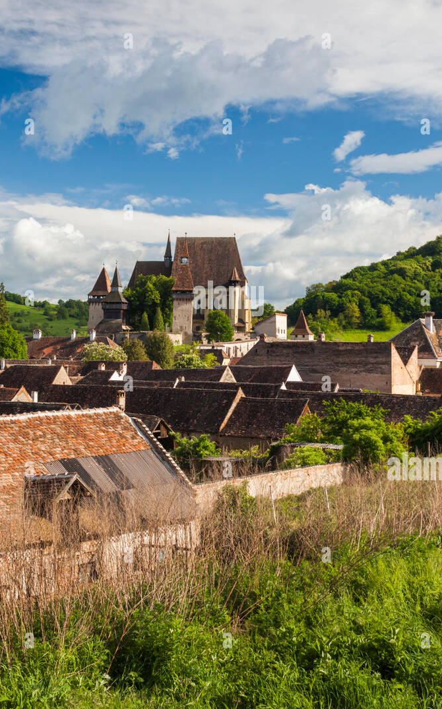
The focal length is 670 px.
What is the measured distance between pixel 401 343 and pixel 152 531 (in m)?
56.7

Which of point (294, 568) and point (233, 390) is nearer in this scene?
point (294, 568)

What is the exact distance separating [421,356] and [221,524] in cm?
5294

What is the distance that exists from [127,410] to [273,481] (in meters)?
19.2

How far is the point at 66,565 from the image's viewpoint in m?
10.2

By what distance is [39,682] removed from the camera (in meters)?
8.34

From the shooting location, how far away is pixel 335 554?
13620 millimetres

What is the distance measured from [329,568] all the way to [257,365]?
45.9 meters

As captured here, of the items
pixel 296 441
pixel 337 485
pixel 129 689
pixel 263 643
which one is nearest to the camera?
pixel 129 689

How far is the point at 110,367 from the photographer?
6202cm

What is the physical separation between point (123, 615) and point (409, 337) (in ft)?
195

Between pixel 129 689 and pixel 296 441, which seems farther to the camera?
pixel 296 441

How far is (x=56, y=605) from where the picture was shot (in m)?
9.48

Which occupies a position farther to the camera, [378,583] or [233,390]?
[233,390]

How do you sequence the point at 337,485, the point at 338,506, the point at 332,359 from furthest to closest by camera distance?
1. the point at 332,359
2. the point at 337,485
3. the point at 338,506

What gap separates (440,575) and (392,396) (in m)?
23.4

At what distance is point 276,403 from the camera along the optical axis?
34652 millimetres

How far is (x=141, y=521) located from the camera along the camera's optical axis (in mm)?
12200

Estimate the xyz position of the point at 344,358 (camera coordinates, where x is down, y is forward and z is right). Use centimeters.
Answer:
(29, 5251, 972)

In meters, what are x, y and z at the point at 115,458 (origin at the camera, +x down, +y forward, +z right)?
(2.78, 17.91, -2.79)

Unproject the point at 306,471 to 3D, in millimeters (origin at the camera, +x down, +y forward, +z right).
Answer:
(3877, 22287, 2831)

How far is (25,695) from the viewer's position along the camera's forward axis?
8.13m

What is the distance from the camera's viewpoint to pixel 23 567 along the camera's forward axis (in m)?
9.56
